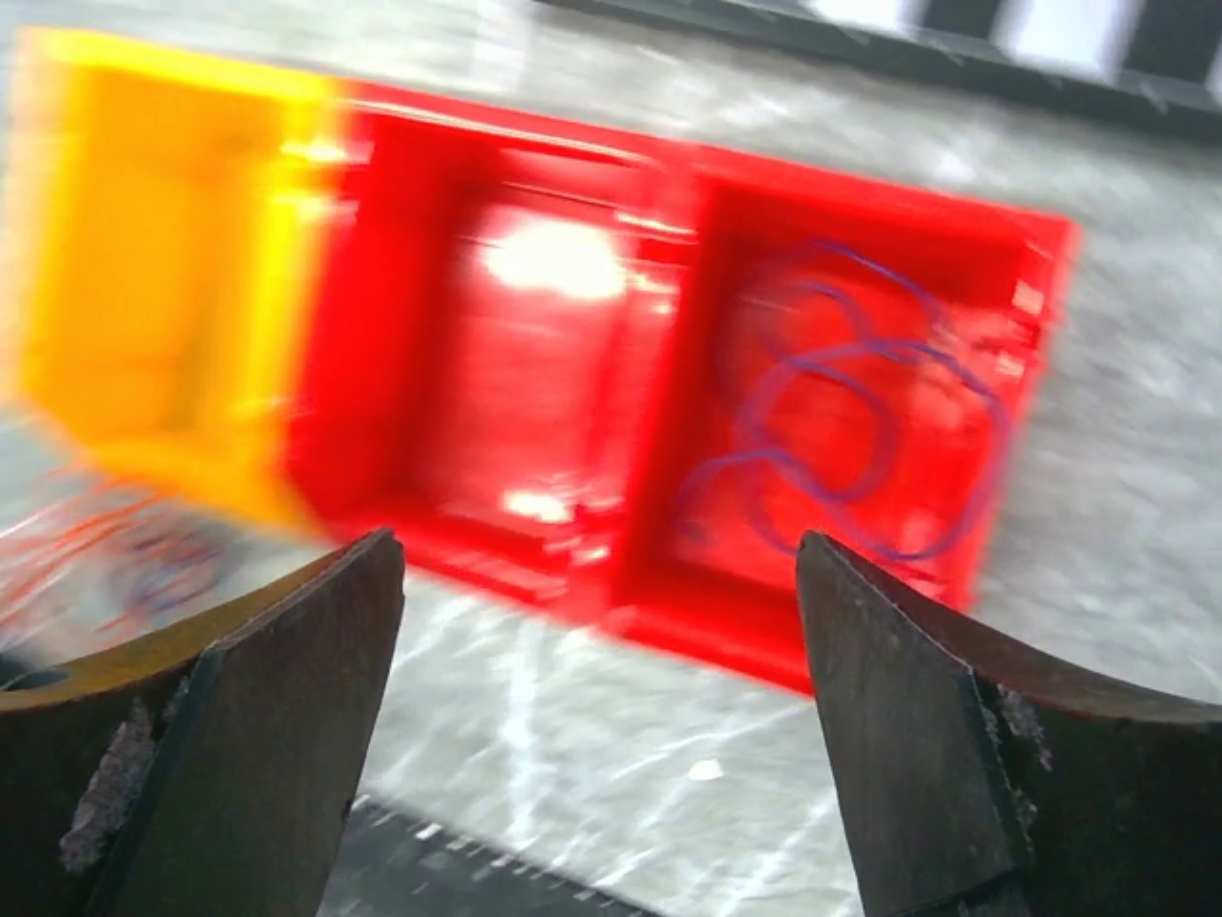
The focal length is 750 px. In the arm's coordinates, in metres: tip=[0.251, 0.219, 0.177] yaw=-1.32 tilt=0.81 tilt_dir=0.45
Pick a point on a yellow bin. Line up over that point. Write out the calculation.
Yellow bin: pixel (172, 180)
Spot straight below the gripper: (703, 464)
Offset right in the image ≈ -0.235 m
Offset up in the image ≈ 0.125 m
Image right, in the arm's axes = (cos(yaw), sin(yaw)) = (cos(-1.32), sin(-1.32)) = (0.248, -0.969)
Image up, in the arm's axes = (-sin(yaw), cos(yaw)) = (0.969, 0.248)
Move = offset right × image right + offset up × image up = -0.235 × (0.248, -0.969) + 0.125 × (0.969, 0.248) = (0.063, 0.259) m
New position = tip + move = (0.251, 0.219) + (0.063, 0.259) = (0.314, 0.478) m
Distance to move = √(0.063² + 0.259²) = 0.267 m
Lined up to begin with (within 0.02 m)? 0.267 ≥ 0.02, so no
